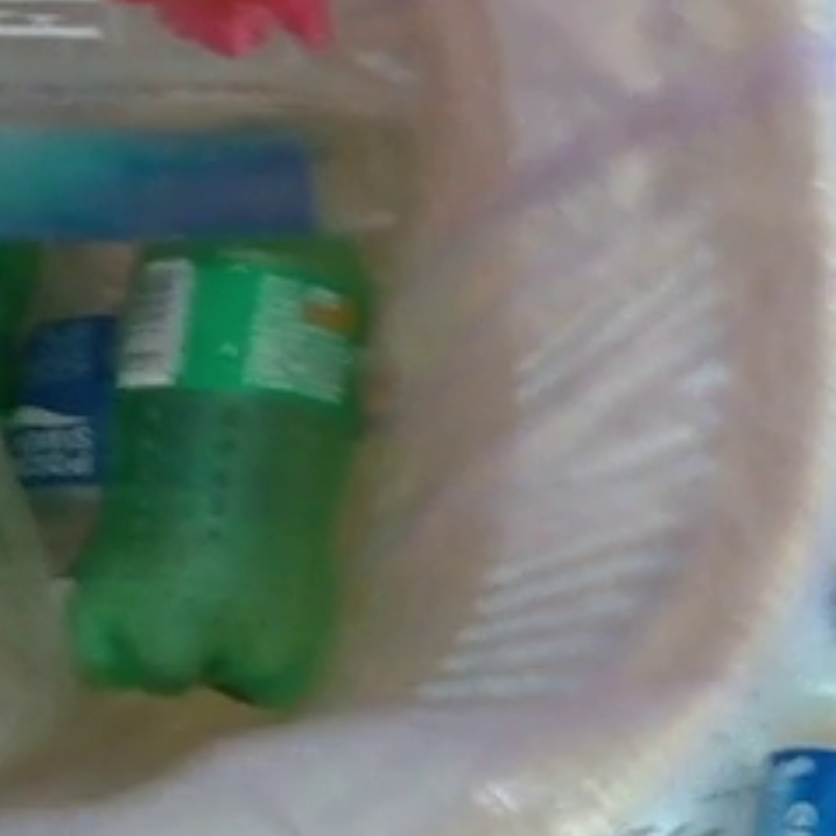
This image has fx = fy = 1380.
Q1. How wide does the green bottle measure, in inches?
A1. 2.2 inches

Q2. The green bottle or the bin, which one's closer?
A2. The bin

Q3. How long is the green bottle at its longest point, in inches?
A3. 4.0 inches

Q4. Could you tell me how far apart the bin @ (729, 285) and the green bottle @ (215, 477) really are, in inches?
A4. 6.9 inches

